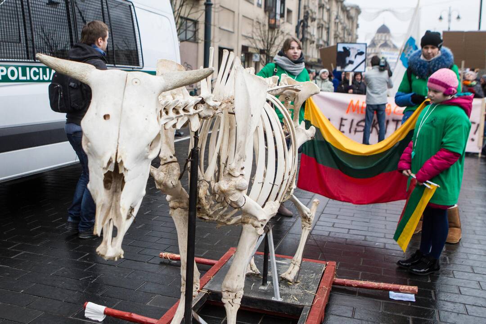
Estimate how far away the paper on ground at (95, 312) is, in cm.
361.3
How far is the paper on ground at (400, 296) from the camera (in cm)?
421.5
